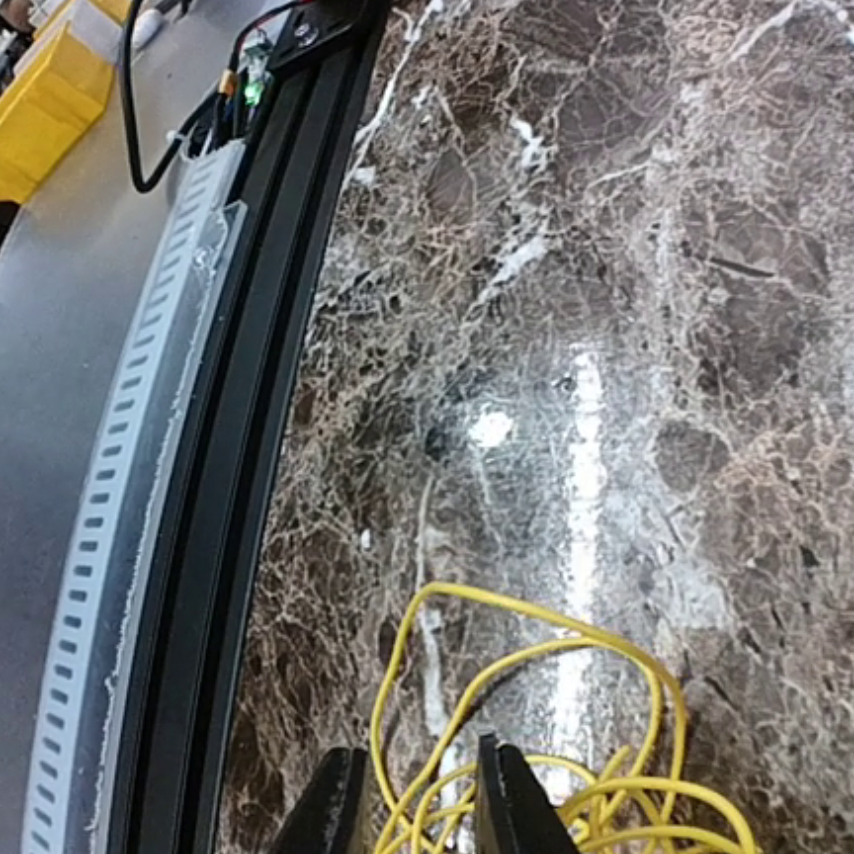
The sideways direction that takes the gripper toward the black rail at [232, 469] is left.
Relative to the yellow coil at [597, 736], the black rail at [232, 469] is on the left in the image.
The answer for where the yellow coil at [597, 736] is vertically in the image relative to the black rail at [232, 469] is down.
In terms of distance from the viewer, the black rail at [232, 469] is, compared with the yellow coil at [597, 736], farther.
